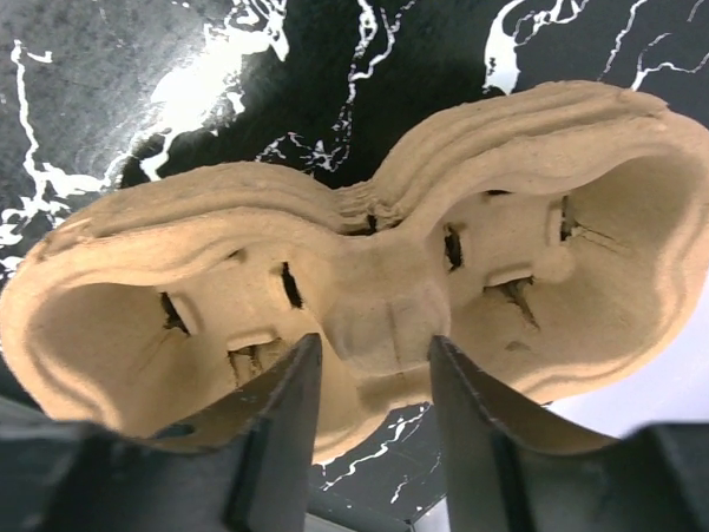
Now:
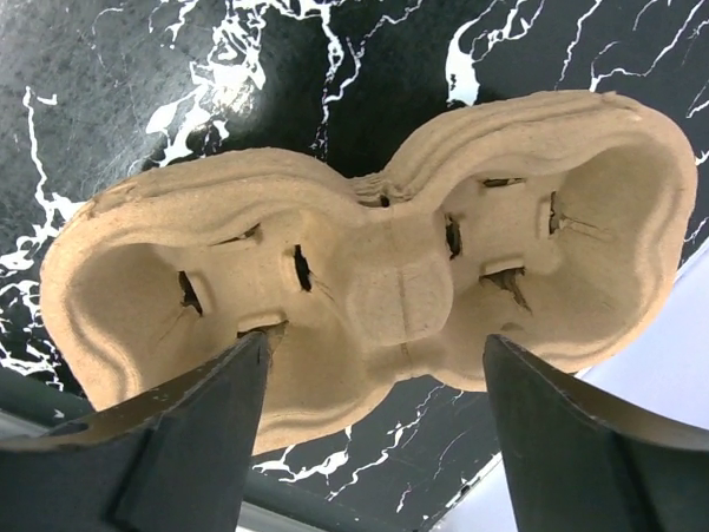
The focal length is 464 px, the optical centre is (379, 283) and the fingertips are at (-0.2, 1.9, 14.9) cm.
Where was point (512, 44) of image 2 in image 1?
[559, 28]
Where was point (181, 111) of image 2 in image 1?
[192, 80]
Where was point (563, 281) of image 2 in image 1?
[575, 291]
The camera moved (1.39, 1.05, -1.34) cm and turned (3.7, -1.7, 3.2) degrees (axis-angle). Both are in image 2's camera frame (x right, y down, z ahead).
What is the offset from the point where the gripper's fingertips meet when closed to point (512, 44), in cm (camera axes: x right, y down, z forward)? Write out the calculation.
In image 1: (559, 28)
Lens distortion: small
With the camera's turn undone = (559, 28) rotated by (-3.7, 1.7, -3.2) degrees = (555, 53)
Parallax in x = 555 − 512 = 43 px
Pixels from centre = 555 − 379 = 176 px
Depth = (focal length × move right − pixels from centre × move ahead) ÷ parallax = (464 × 1.39 − 176 × (-1.34)) ÷ 43 = (644.96 − (-235.84)) ÷ 43 = 880.8 ÷ 43 = 20.5 cm
Right of the camera = (x − centre x) × depth ÷ focal length = (512 − 379) × 20.5 ÷ 464 = 5.9 cm
Down from the camera = (y − centre y) × depth ÷ focal length = (44 − 283) × 20.5 ÷ 464 = -10.6 cm
From the fingertips = (right, down, depth) − fingertips = (5.9, -10.6, 20.5) − (-0.2, 1.9, 14.9) = (6.1, -12.5, 5.6) cm
Between the fingers? no
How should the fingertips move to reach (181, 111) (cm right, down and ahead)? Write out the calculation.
In image 1: (192, 80)
Lens distortion: small
With the camera's turn undone = (192, 80) rotated by (-3.7, 1.7, -3.2) degrees = (202, 127)
Parallax in x = 202 − 181 = 21 px
Pixels from centre = 202 − 379 = -177 px
Depth = (focal length × move right − pixels from centre × move ahead) ÷ parallax = (464 × 1.39 − (-177) × (-1.34)) ÷ 21 = (644.96 − 237.18) ÷ 21 = 407.78 ÷ 21 = 19.4 cm
Right of the camera ≈ -8.4 cm
Down from the camera ≈ -7.3 cm
From the fingertips = (right, down, depth) − fingertips = (-8.4, -7.3, 19.4) − (-0.2, 1.9, 14.9) = (-8.2, -9.2, 4.5) cm
Between the fingers? no
